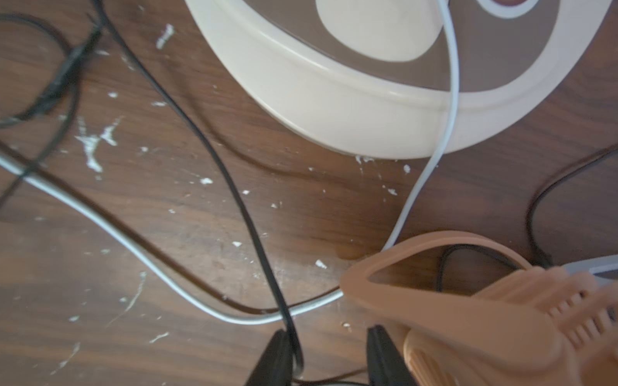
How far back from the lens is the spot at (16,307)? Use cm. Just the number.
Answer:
15.4
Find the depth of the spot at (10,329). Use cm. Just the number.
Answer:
15.5
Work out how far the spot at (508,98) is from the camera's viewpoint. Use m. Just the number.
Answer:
0.124
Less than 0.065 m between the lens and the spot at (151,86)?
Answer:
Nope
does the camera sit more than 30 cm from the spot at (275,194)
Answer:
Nope
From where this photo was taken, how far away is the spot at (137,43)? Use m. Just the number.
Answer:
0.137
